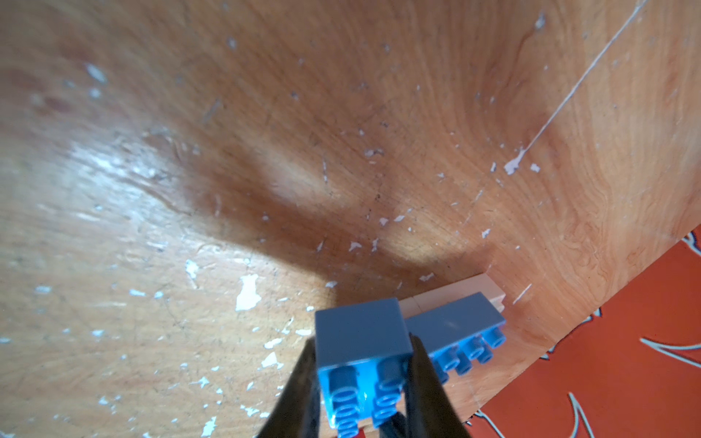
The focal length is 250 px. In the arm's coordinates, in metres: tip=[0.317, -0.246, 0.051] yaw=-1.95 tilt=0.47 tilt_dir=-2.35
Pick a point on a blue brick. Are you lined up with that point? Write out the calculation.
Blue brick: at (363, 344)
Spot straight below the gripper: (354, 350)
Offset right in the image: about 0.002 m
Offset up in the image: about 0.015 m
Image right, in the arm's axes = (cos(yaw), sin(yaw)) = (cos(-1.95), sin(-1.95)) = (-0.370, -0.929)
Image up, in the arm's axes = (-sin(yaw), cos(yaw)) = (0.929, -0.370)
Move = offset right * image right + offset up * image up = 0.002 * (-0.370, -0.929) + 0.015 * (0.929, -0.370) = (0.013, -0.007) m
Goal = tip + move = (0.317, -0.246) + (0.013, -0.007) = (0.330, -0.253) m
Length of the move = sqrt(0.013^2 + (-0.007)^2) = 0.015 m
Lined up (within 0.02 m)? 0.015 < 0.02, so yes
